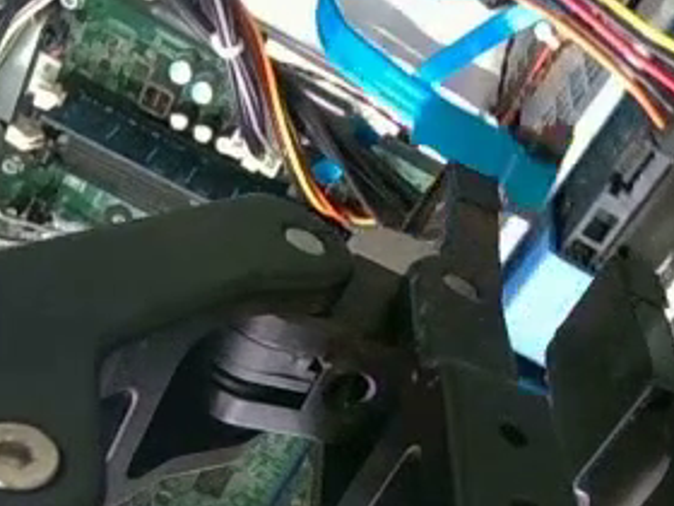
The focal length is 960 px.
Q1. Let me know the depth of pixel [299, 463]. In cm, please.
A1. 41.8 centimetres

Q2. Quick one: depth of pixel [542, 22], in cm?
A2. 26.6 centimetres

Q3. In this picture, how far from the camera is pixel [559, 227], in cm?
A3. 21.4 centimetres

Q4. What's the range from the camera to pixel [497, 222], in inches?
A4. 5.5 inches

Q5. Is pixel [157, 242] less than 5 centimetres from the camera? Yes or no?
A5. No

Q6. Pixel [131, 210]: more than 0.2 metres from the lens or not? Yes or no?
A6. Yes

